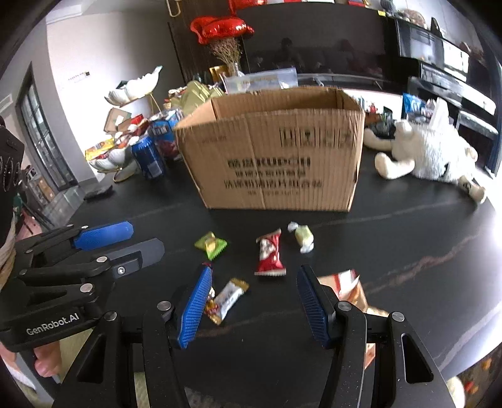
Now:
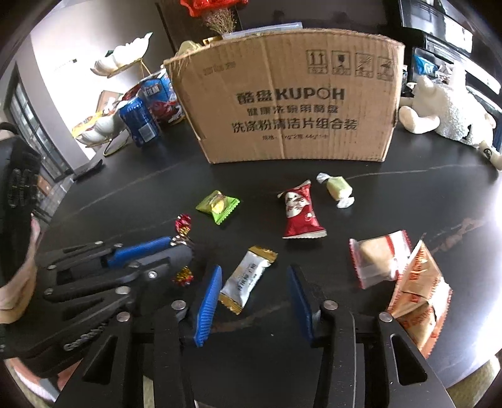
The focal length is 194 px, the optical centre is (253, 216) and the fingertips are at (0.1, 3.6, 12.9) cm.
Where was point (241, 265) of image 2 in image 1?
[223, 292]
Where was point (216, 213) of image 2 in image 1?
[209, 251]
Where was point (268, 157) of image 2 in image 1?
[252, 206]
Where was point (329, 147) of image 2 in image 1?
[300, 201]
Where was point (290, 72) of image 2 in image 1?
[267, 145]
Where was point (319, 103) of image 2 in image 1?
[291, 169]
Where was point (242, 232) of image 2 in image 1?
[226, 267]
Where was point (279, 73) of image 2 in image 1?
[259, 146]
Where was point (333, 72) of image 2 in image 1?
[301, 144]
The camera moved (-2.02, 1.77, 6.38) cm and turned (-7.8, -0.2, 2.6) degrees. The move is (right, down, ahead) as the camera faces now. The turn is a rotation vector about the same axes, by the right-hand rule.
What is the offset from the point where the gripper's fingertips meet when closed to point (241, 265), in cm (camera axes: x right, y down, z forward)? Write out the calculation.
Match in image 1: (223, 292)
Lens distortion: too large to triangulate
Estimated depth: about 15.1 cm
Right of the camera: about -1.0 cm
Down from the camera: about 4.0 cm
Offset = (right, down, depth) - fingertips = (-1.0, 4.0, 15.1) - (0.1, 3.6, 12.9) = (-1.1, 0.4, 2.2) cm
Would the fingertips close on that exact spot? no
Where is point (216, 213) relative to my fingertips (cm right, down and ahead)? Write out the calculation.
Match in image 1: (209, 251)
Lens distortion: too large to triangulate
Estimated depth: about 18.9 cm
Right of the camera = (x - centre x) * depth / focal length = (216 - 253) * 18.9 / 194 = -3.6 cm
Down from the camera = (y - centre y) * depth / focal length = (213 - 216) * 18.9 / 194 = -0.3 cm
Offset = (right, down, depth) - fingertips = (-3.6, -0.3, 18.9) - (0.1, 3.6, 12.9) = (-3.7, -3.9, 6.0) cm
Would the fingertips close on that exact spot? no
